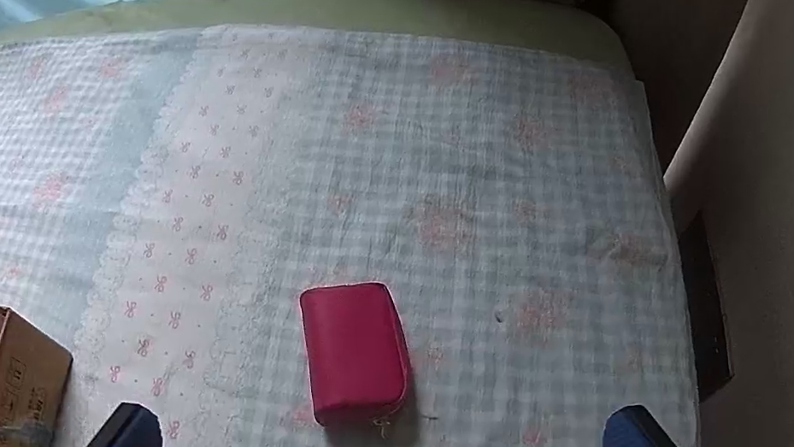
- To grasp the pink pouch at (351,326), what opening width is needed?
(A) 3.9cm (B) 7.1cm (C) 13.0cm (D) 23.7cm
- B
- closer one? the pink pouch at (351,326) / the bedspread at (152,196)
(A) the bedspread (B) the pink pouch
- B
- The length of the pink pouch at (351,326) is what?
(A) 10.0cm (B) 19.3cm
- A
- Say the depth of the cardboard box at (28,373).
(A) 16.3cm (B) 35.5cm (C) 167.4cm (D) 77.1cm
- B
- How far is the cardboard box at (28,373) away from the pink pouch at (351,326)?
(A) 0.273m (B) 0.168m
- A
